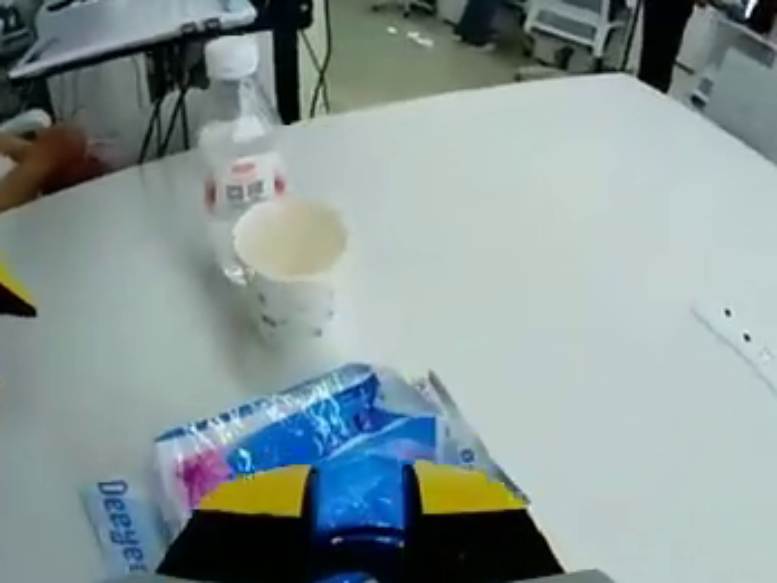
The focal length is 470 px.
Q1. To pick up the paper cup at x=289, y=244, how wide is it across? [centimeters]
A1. 5.2 cm

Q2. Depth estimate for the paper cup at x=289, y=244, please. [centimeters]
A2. 28.9 cm

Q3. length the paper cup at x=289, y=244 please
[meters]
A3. 0.090 m

